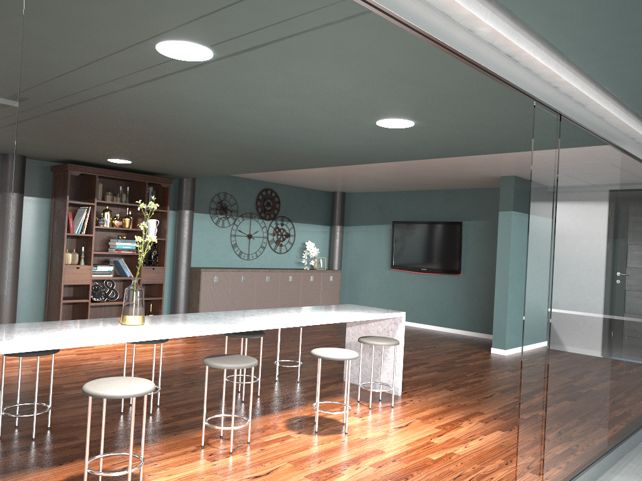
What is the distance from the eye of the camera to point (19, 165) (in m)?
6.07

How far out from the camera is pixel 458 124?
3.55 meters

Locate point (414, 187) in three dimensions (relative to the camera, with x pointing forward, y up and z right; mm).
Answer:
(8730, 832, 1462)

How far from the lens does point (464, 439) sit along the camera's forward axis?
3.62m

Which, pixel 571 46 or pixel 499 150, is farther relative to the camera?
pixel 499 150

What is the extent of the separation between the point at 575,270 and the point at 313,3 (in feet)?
6.03

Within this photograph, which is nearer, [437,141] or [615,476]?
[615,476]

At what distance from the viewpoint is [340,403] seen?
381 cm

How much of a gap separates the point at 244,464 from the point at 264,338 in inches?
161

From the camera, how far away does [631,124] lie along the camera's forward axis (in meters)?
3.10

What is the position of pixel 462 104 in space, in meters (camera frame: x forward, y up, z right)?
(3.06, 0.75, 0.78)

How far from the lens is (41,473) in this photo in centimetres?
278

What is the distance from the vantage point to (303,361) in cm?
581

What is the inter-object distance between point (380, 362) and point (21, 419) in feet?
8.92

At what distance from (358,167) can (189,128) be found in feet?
10.4

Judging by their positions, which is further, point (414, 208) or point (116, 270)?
point (414, 208)

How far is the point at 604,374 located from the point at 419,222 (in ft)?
19.2

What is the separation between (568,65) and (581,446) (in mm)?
1942

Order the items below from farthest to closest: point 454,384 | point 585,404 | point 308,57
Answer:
point 454,384
point 585,404
point 308,57

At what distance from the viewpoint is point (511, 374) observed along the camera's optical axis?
5721 mm

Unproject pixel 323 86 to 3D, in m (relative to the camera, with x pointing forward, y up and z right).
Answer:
(2.86, 0.79, 0.01)

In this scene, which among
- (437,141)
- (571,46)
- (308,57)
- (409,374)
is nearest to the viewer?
(571,46)

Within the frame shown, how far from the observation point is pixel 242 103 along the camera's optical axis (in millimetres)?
3295
